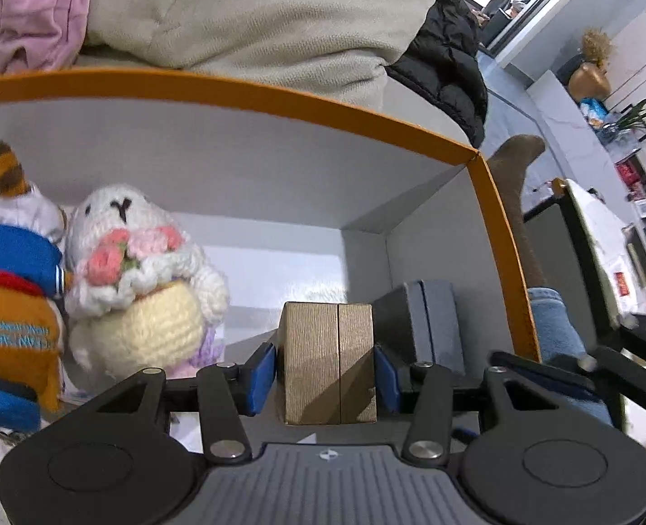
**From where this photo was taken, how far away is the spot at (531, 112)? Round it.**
72 in, roughly.

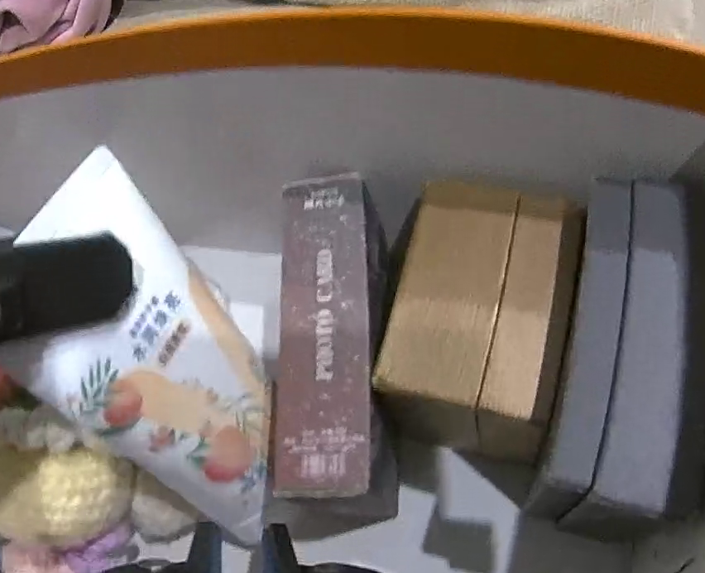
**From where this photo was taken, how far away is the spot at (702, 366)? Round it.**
4 in, roughly.

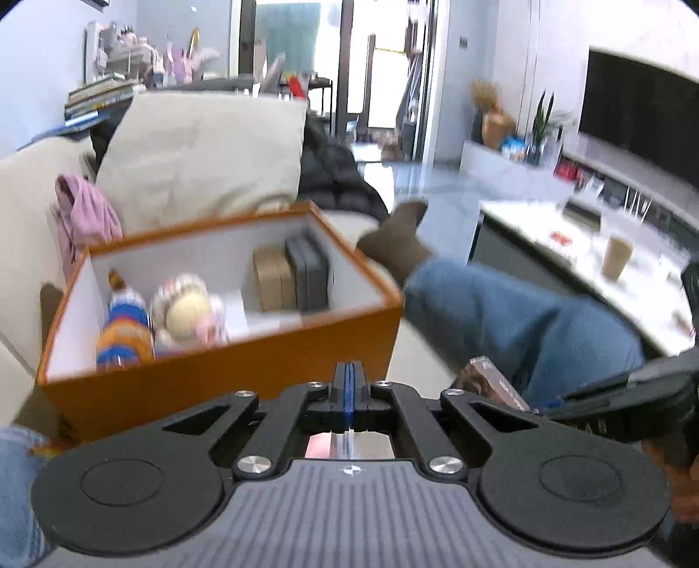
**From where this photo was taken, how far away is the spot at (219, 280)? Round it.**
16 in, roughly.

